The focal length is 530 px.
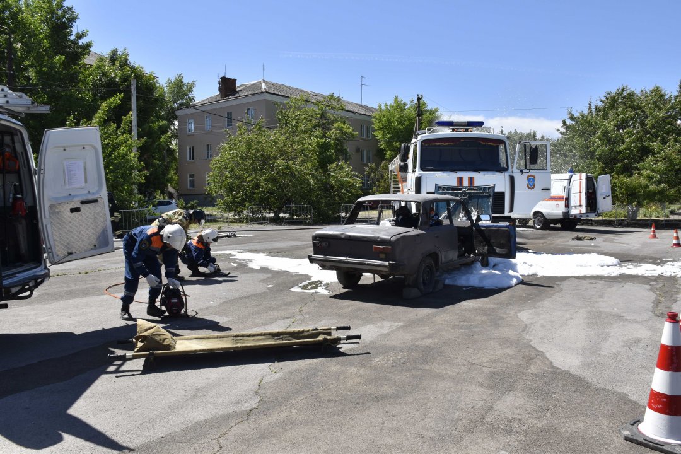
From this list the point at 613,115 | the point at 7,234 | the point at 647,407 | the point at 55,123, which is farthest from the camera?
the point at 613,115

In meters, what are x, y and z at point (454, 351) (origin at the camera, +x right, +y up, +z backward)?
(1.23, -1.35, -5.77)

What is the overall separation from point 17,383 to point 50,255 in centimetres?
217

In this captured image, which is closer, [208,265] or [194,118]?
[208,265]

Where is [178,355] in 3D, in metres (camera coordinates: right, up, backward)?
(-1.67, -1.33, -5.50)

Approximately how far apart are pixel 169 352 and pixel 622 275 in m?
9.45

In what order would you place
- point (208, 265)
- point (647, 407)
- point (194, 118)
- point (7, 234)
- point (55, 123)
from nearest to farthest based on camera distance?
point (647, 407) → point (7, 234) → point (208, 265) → point (55, 123) → point (194, 118)

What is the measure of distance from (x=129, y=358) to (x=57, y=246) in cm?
241

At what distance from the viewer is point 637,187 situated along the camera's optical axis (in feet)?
90.3

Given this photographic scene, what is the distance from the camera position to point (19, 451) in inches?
141

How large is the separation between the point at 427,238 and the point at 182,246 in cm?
394

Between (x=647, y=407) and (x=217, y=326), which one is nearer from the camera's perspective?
(x=647, y=407)

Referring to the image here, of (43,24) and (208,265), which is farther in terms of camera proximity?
(43,24)

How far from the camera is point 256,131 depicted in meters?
32.2

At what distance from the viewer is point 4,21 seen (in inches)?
875

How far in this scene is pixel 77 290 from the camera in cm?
949

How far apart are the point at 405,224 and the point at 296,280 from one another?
2.58 m

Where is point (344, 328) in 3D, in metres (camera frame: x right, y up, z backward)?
(0.05, -1.14, -5.98)

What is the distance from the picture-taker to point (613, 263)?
11992mm

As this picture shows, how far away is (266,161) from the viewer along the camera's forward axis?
103ft

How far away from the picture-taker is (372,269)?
8.12 metres

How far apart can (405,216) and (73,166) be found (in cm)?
512

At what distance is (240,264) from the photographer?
12664mm
